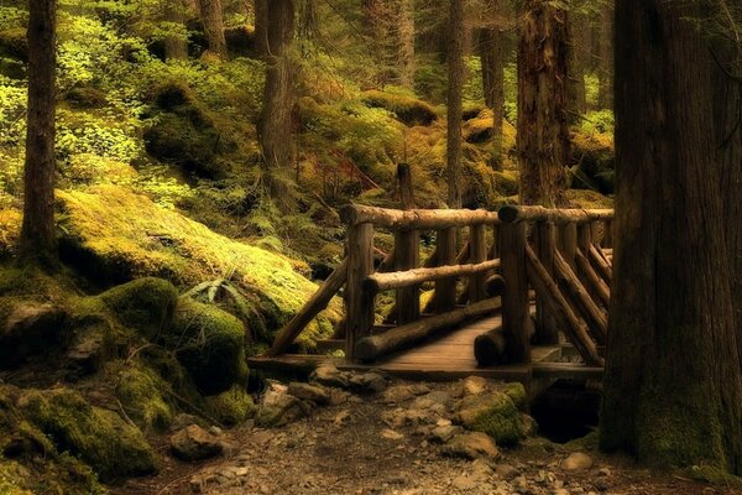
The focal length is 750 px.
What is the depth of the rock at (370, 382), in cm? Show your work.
Endpoints: (348, 381), (387, 381)
True size ~ 34.8 cm
Size in the image = 387 - 348 = 39 px
Depth = focal length * true size / size in the image = 750 * 34.8 / 39 = 669.2 cm
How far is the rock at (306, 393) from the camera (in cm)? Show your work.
Endpoints: (287, 386), (330, 400)
True size ~ 39.2 cm
Size in the image = sqrt((330 - 287)**2 + (400 - 386)**2) = 45 px
Depth = focal length * true size / size in the image = 750 * 39.2 / 45 = 653.3 cm
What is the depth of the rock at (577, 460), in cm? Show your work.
Endpoints: (561, 461), (593, 461)
True size ~ 23.0 cm
Size in the image = 593 - 561 = 32 px
Depth = focal length * true size / size in the image = 750 * 23.0 / 32 = 539.1 cm
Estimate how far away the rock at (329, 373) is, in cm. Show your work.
Endpoints: (311, 376), (348, 381)
True size ~ 33.9 cm
Size in the image = sqrt((348 - 311)**2 + (381 - 376)**2) = 37 px
Depth = focal length * true size / size in the image = 750 * 33.9 / 37 = 687.2 cm
